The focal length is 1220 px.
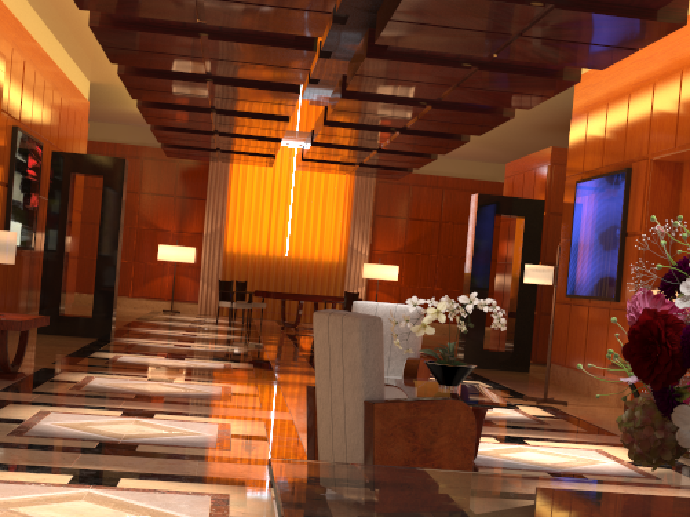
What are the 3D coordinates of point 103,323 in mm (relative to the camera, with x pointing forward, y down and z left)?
(16877, 892, 3294)

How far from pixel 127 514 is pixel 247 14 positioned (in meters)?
6.05

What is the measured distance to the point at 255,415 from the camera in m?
9.48

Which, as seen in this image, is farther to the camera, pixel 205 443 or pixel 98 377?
pixel 98 377

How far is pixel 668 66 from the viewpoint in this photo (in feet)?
40.6

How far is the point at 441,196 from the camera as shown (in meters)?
29.0

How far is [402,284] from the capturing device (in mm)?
28929

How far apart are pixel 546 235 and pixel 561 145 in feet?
18.4

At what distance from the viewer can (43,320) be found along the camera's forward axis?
36.5 feet

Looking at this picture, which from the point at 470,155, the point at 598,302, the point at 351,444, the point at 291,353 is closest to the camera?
the point at 351,444

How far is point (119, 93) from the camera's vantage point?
23.1 meters

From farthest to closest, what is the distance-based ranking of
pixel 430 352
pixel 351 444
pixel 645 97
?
pixel 645 97 > pixel 430 352 > pixel 351 444

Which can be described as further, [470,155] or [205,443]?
[470,155]

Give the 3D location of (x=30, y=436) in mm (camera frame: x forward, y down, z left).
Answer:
(7475, 1081, 1904)

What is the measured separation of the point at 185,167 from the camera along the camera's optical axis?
28501 millimetres

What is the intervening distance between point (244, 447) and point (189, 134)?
13409mm

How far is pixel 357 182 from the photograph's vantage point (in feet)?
94.2

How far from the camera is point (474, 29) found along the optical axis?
10290mm

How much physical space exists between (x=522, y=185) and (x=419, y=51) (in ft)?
31.3

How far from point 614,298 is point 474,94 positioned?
274 cm

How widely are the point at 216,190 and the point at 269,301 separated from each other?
9.22ft

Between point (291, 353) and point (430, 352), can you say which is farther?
point (291, 353)

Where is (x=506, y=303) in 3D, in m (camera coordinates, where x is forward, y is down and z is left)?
(21.56, 0.81, -2.87)
